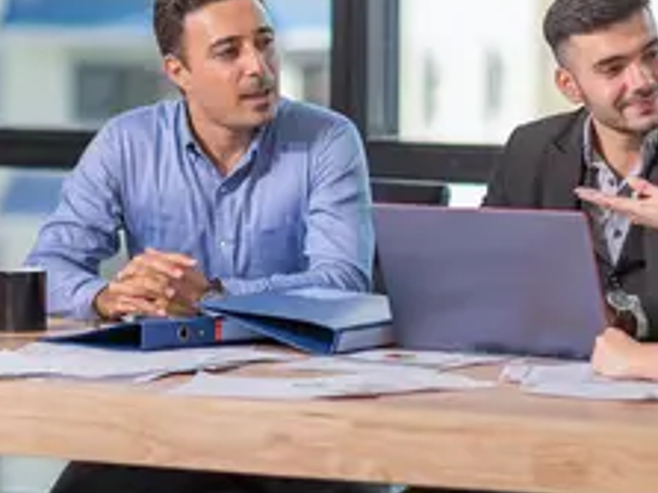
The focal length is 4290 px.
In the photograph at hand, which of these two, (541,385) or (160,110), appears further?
(160,110)

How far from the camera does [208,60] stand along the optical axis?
643 centimetres

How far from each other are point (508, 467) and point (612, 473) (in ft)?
0.42

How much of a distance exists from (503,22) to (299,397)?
3.32 meters

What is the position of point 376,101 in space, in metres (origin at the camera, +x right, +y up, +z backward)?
(0.09, 0.28, -8.21)

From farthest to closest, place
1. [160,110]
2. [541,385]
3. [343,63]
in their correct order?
[343,63], [160,110], [541,385]

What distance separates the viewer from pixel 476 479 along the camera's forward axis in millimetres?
4749

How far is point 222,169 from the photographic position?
6.53 meters

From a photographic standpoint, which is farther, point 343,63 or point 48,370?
point 343,63

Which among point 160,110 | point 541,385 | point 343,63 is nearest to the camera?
point 541,385

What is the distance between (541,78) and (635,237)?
7.05ft

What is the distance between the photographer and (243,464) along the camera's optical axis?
195 inches

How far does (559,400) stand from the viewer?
495cm

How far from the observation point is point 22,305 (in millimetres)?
5910

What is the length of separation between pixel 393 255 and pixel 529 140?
0.69m

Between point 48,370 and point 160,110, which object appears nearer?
point 48,370

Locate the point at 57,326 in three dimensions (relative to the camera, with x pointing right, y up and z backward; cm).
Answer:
(-39, -11, -611)

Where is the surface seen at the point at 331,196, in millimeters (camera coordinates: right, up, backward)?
(4, 76, -6491)

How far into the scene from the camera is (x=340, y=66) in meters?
8.19

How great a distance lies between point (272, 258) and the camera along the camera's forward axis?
6.53 metres

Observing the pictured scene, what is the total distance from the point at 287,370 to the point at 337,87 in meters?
2.90

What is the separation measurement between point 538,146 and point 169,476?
715mm

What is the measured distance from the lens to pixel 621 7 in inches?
231
